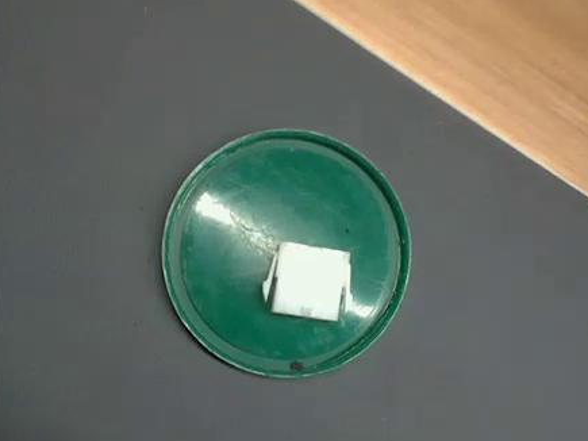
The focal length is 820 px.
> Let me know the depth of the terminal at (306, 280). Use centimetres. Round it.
about 28 centimetres
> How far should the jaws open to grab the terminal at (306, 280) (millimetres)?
about 29 millimetres
